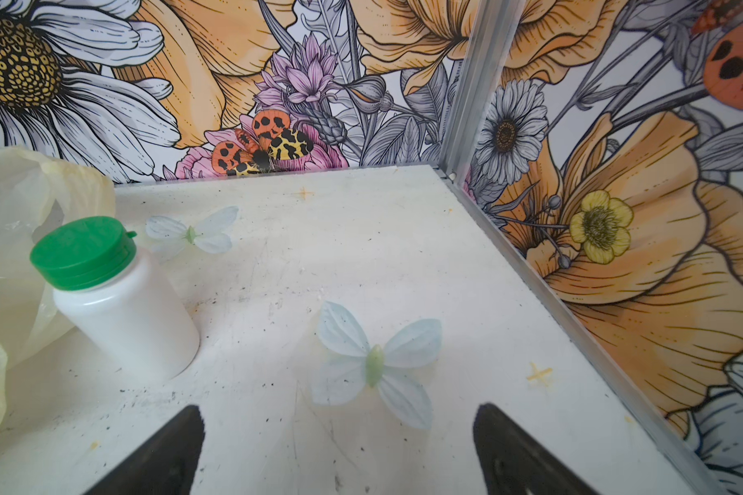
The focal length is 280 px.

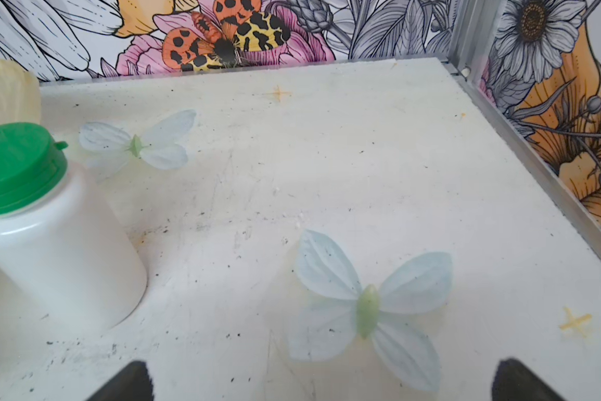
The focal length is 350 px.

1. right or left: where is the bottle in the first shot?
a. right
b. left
b.
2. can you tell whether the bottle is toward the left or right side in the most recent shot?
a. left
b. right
a.
